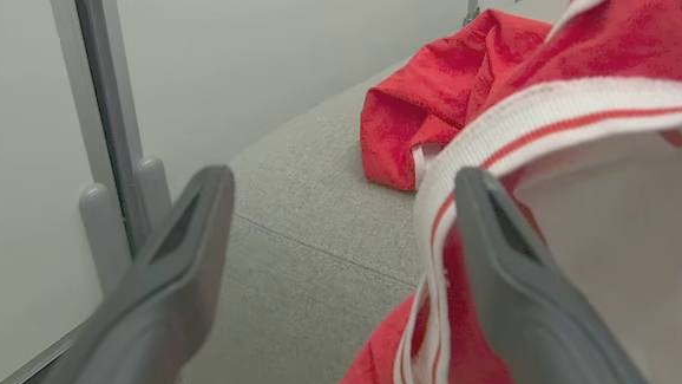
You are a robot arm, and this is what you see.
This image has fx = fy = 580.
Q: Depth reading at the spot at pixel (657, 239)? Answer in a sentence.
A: Seen from the camera, the spot at pixel (657, 239) lies at a depth of 13.7 centimeters.
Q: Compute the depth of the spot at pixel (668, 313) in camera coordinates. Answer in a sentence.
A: The range from the camera to the spot at pixel (668, 313) is 14.2 centimeters.
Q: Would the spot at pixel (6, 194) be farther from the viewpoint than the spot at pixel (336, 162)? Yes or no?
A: Yes
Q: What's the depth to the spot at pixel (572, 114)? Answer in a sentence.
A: The image puts the spot at pixel (572, 114) at a depth of 11.4 centimeters.
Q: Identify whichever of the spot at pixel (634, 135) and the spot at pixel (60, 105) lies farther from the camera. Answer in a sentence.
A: Of the spot at pixel (634, 135) and the spot at pixel (60, 105), the one with the larger depth is the spot at pixel (60, 105).
